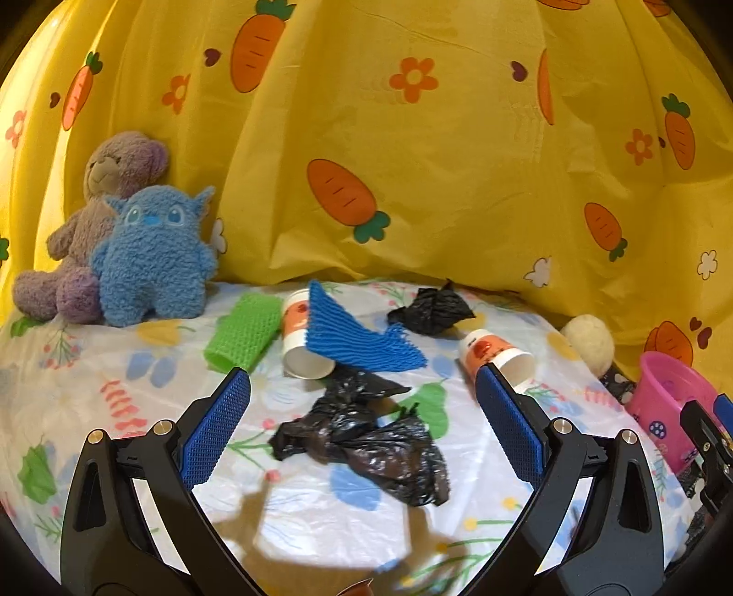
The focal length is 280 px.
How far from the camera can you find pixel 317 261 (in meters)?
0.43

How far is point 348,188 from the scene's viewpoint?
1.415 ft

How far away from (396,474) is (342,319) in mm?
169

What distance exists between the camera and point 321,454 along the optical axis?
0.18m

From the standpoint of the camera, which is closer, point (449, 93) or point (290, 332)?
point (290, 332)

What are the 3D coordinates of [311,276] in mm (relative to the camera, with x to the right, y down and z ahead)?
(-84, -26, 453)

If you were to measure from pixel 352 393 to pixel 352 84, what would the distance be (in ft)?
1.41

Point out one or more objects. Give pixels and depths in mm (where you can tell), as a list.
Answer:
- tipped paper cup (495,351): 269 mm
- brown teddy bear (92,216)
- blue plush (151,257): 282 mm
- green foam net (248,330)
- flowered sheet (321,518): 149 mm
- blue foam net (358,339)

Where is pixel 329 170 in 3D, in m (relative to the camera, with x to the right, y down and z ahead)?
(-0.052, -0.193, 0.411)

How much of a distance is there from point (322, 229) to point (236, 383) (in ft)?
1.27

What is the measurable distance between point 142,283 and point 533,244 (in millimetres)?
568

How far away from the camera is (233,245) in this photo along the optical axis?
0.37 m

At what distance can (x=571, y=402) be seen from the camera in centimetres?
27.0

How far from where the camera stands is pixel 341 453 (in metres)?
0.19

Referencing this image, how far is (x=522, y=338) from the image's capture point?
0.38 metres

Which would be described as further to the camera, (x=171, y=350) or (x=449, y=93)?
(x=449, y=93)

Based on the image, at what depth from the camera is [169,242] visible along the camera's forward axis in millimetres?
301

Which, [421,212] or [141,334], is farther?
[421,212]
